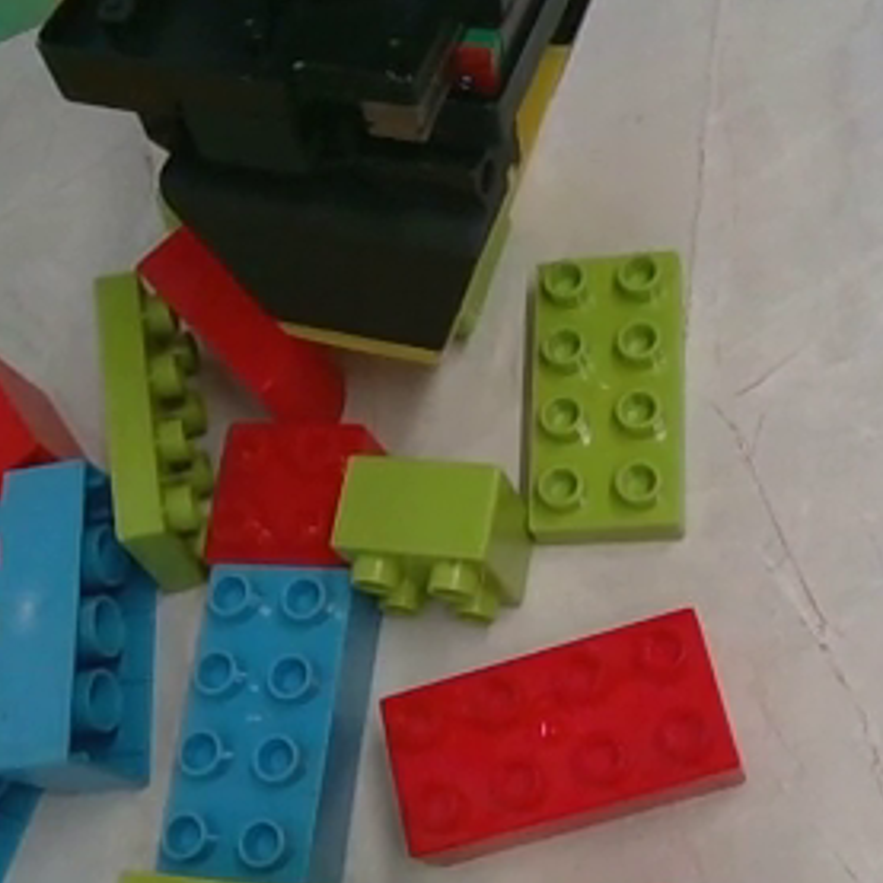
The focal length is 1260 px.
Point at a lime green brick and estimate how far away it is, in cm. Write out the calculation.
Location: (422, 524)
Endpoints: (337, 526), (530, 547)
Size in pixels = sqrt((530 - 337)^2 + (547 - 526)^2) = 194 px
True size: about 3.9 cm
Distance from the camera = focal length * true size / size in pixels = 1260 * 3.9 / 194 = 25.3 cm
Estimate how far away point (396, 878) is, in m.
0.249
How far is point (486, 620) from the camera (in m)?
0.255
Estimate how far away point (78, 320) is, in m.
0.309
